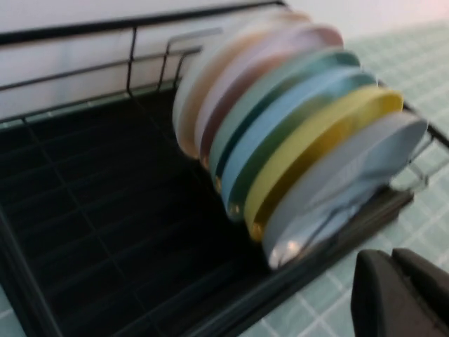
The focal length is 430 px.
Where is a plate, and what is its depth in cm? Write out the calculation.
Location: (362, 107)
Edges: (244, 215), (381, 88)
Apparent size = sqrt((381 - 244)^2 + (215 - 88)^2) = 187 px
True size ≈ 15.6 cm
Distance = focal length * true size / apparent size = 430 * 15.6 / 187 = 35.9 cm
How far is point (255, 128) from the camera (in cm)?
34.6
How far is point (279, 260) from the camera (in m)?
0.379
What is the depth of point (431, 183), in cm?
59.5
